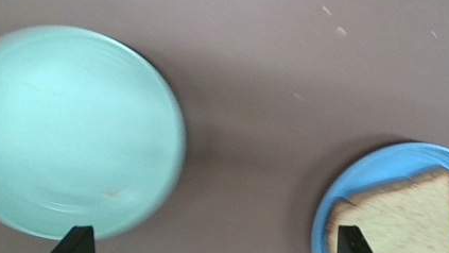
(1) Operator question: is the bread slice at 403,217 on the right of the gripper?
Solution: yes
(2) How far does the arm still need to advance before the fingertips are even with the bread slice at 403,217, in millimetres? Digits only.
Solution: 242
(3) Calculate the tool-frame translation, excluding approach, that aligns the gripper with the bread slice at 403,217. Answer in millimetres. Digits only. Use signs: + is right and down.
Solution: [172, 99]
